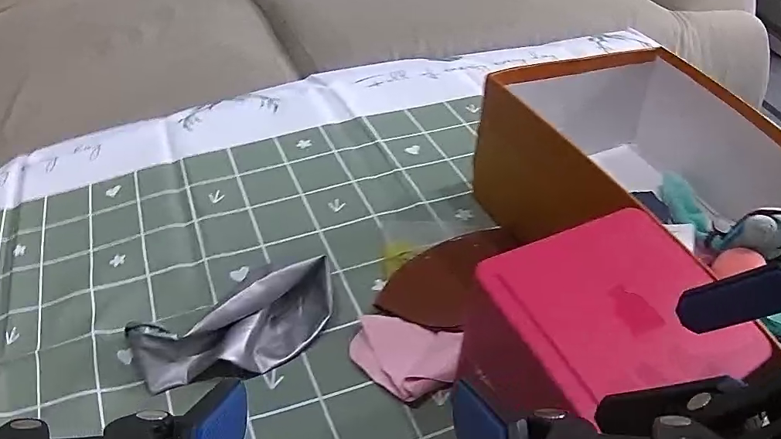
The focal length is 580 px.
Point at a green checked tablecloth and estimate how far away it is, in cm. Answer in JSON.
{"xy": [36, 277], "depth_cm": 42.3}
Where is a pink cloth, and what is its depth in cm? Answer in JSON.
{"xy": [404, 355], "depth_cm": 35.8}
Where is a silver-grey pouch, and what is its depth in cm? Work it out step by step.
Pixel: (241, 331)
Endpoints: (137, 372), (333, 298)
Size in the image = sqrt((333 - 137)**2 + (372 - 298)**2) = 210 px
Physical size ~ 13.9 cm
Depth = focal length * physical size / size in the image = 580 * 13.9 / 210 = 38.4 cm
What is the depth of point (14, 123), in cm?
60.1
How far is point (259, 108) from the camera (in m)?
0.589
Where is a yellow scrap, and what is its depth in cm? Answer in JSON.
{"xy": [400, 250], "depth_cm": 43.4}
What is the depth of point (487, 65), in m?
0.656
